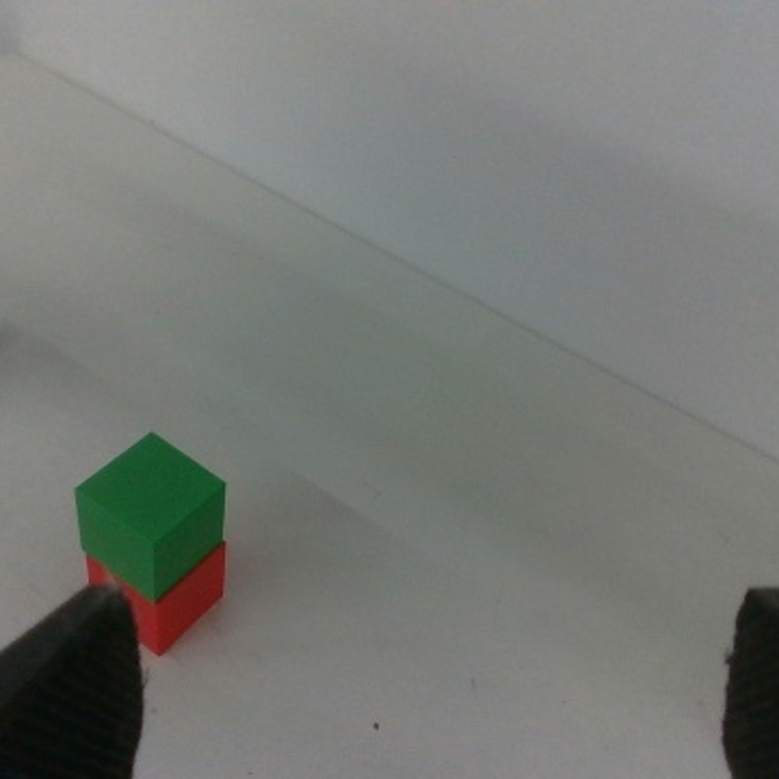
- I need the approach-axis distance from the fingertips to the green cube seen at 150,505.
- 31.4 cm
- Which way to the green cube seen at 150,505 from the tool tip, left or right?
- left
